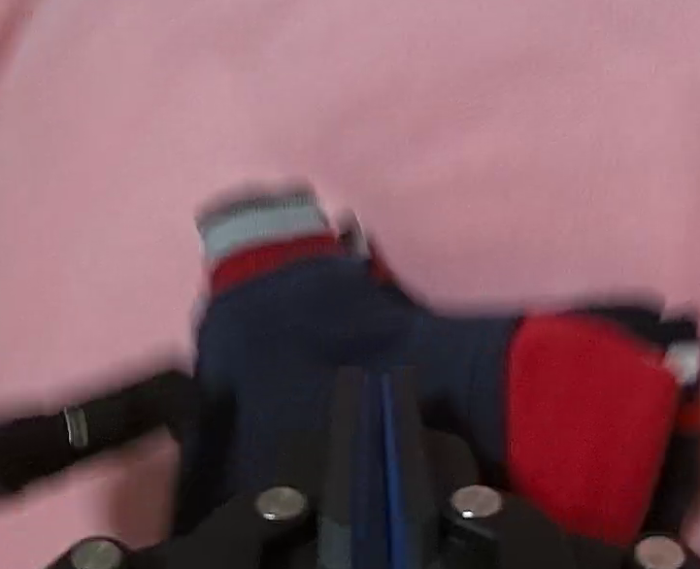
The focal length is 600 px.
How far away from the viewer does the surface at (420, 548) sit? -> 7.6 cm
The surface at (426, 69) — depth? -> 19.4 cm
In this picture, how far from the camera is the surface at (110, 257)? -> 31.9 cm
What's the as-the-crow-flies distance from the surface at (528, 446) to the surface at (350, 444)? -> 4.1 cm
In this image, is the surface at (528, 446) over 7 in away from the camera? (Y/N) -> N
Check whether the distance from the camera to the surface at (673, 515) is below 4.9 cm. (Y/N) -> N
